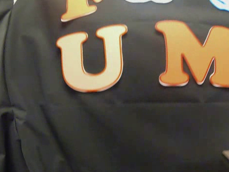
Tell me the distance from the camera to the spot at pixel (32, 55). (in millimetres) Digits only.
781
From this vantage point, how far off is the spot at pixel (8, 56)? (in millimetres) Digits only.
743
What depth would a depth sensor at the camera report for the spot at pixel (27, 28)? (in millimetres) Digits only.
796
camera to the spot at pixel (126, 30) distance pls
(in millimetres) Digits only.
670
Please tell me the depth of the spot at pixel (133, 23) as seen from the camera. (in millimetres) Digits only.
671
Range to the spot at pixel (207, 118)? (in millimetres) Digits only.
602
From this vantage point, how far off is the spot at pixel (8, 149)? (in millimetres) Digits only.
604
Could you tell me how far apart the spot at pixel (32, 55) and the spot at pixel (126, 30) really are? (in millimetres) Digits only.
498
